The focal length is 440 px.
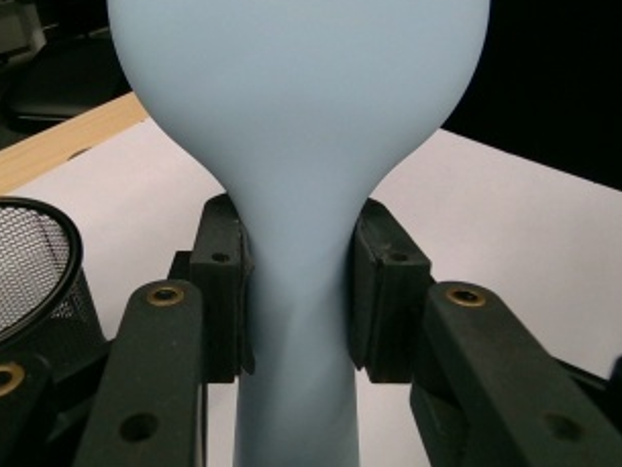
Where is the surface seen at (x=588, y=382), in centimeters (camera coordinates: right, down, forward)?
(4.1, 2.2, 7.1)

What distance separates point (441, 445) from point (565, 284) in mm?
305

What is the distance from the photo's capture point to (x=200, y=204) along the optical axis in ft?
1.14

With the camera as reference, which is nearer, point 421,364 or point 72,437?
point 72,437

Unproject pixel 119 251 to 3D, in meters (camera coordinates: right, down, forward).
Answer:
(-0.137, 0.013, 0.303)

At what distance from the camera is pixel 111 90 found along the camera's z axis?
0.90 metres

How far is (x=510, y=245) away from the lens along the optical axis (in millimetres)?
355

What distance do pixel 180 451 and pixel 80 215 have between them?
1.067 ft

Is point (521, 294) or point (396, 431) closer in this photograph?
point (396, 431)

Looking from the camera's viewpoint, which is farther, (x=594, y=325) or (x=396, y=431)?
(x=594, y=325)

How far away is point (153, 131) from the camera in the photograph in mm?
414

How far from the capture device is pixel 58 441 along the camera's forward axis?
5.7 centimetres

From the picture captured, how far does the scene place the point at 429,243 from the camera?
1.135 ft

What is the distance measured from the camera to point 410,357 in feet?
0.29

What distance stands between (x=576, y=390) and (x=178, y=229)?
11.80 inches

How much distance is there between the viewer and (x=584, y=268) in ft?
1.14

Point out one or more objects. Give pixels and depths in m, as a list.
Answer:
- pale blue hairbrush (300, 117): 0.075 m
- table (545, 219): 0.383 m

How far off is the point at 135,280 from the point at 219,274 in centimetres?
23.4
